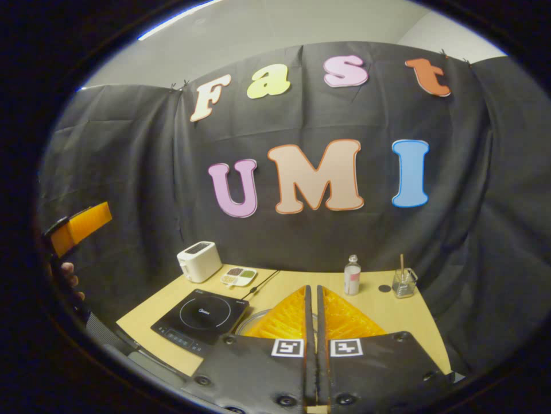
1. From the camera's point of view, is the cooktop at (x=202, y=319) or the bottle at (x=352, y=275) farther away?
The bottle
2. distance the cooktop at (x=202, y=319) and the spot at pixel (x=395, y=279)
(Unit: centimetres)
75.2 cm
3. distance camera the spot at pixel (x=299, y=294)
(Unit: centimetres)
12.0 cm
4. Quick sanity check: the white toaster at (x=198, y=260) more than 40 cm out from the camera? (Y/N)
Y
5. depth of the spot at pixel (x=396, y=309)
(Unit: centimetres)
44.9 cm
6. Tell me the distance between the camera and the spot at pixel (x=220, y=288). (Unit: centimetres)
74.8 cm
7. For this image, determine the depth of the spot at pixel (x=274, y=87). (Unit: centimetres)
67.8 cm
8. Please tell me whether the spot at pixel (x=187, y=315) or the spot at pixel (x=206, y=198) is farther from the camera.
The spot at pixel (x=206, y=198)
